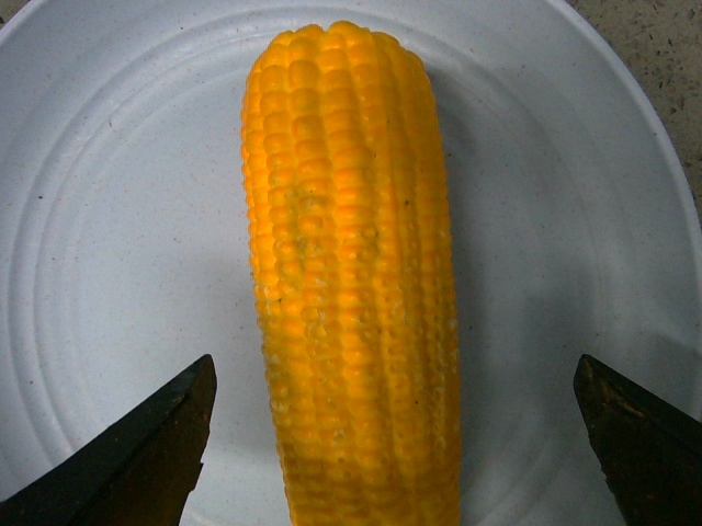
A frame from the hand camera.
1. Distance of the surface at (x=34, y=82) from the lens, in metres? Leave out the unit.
0.128
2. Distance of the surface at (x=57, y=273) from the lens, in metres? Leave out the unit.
0.142
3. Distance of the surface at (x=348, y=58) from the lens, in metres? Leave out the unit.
0.094
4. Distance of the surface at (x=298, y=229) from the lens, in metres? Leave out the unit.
0.093
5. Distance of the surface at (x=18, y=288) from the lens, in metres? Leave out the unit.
0.140
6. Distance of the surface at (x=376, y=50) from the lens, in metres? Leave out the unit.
0.096
